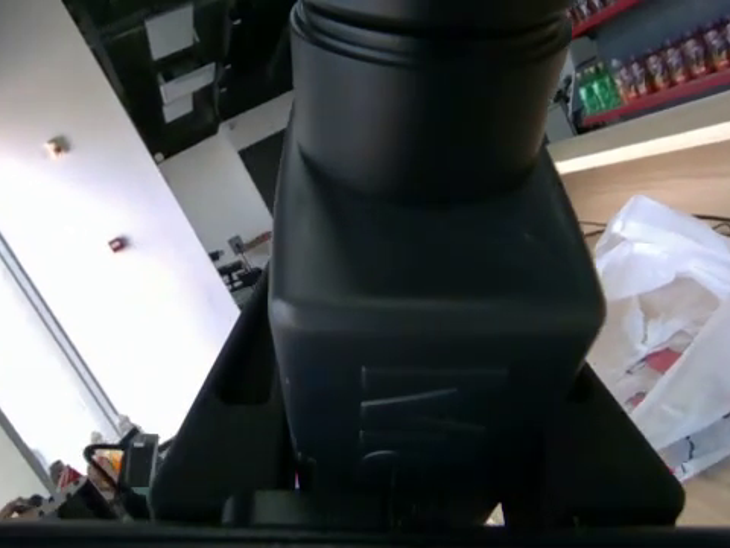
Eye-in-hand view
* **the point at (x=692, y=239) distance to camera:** 0.4 m
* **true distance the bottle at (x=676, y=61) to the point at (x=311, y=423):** 2.2 m
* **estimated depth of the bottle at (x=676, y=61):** 1.8 m
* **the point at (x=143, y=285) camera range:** 3.1 m
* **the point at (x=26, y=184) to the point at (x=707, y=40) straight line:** 3.4 m
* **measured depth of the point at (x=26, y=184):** 2.9 m
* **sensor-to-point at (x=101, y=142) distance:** 3.0 m
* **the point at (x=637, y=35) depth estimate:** 2.1 m
